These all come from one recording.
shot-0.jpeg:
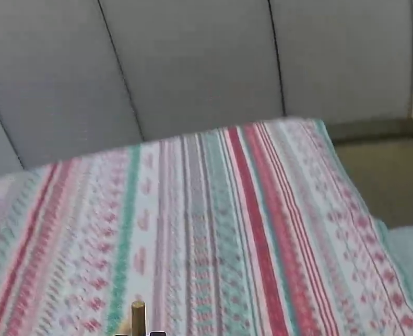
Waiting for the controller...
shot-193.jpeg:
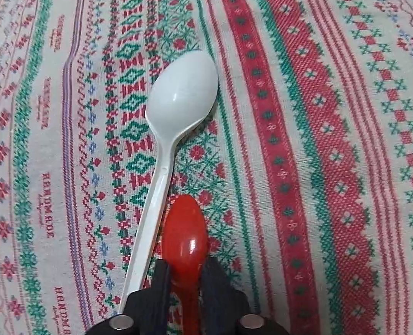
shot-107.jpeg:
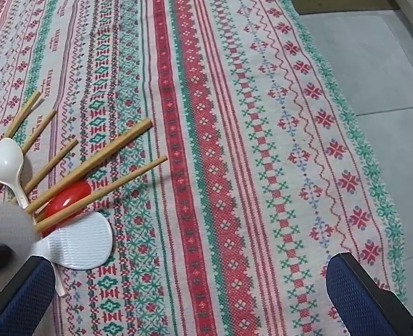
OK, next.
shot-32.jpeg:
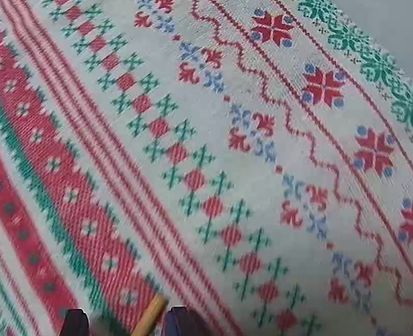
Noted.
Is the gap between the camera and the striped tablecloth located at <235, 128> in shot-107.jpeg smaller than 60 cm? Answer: yes
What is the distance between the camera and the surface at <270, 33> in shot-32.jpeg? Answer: Roughly 12.9 cm.
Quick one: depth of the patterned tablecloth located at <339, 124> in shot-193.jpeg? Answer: It's 11.3 cm away.
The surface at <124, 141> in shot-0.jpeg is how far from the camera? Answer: 107.0 cm.
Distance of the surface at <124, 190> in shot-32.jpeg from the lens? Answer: Approximately 12.3 cm.
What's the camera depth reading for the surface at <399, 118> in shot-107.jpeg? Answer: Around 59.1 cm.
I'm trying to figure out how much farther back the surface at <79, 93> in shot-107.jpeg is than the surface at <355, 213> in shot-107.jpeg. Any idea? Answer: Close to 7.3 cm.
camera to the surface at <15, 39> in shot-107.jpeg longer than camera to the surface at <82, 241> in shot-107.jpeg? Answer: yes
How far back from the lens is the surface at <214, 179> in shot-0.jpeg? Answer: Estimated at 47.2 cm.
